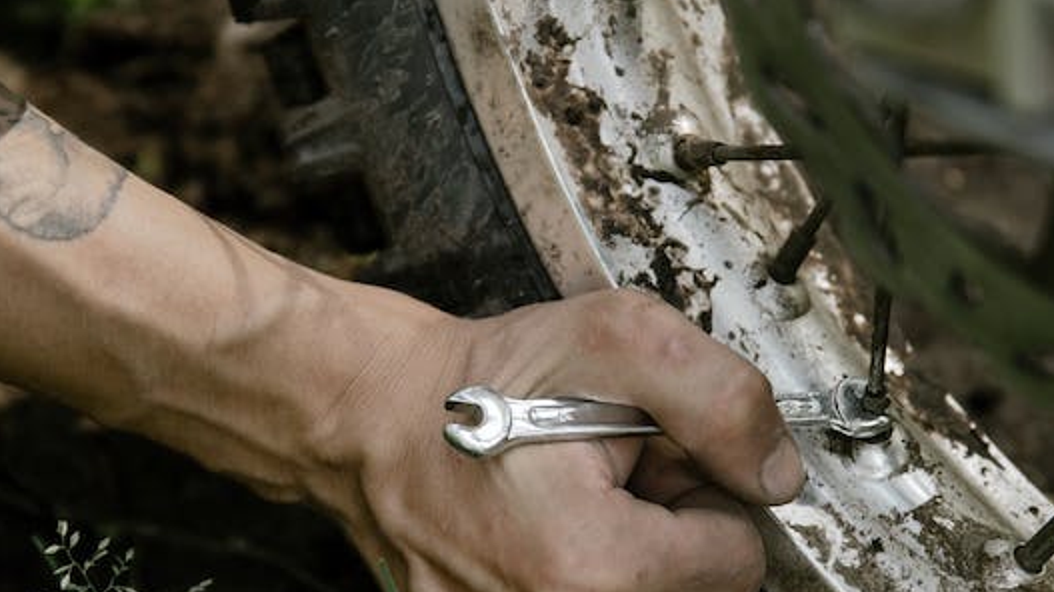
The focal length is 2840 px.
**How long is the spoke nipple seen at <725, 153>, as best you can tell (centimeters)?**
It measures roughly 3.6 cm.

**Estimate the distance that separates the spoke nipple seen at <725, 153> and the chrome wrench seen at <629, 421>. In centimeters, please.**
Close to 8.8 cm.

**How far back from the lens is the spoke nipple seen at <725, 153> (centimeters)?**
Roughly 80.1 cm.

**Let me know the depth of the chrome wrench seen at <629, 421>. In centimeters, please.**
It's about 76.6 cm away.

**The chrome wrench seen at <629, 421> — how long is it (centimeters)?**
Around 11.7 cm long.

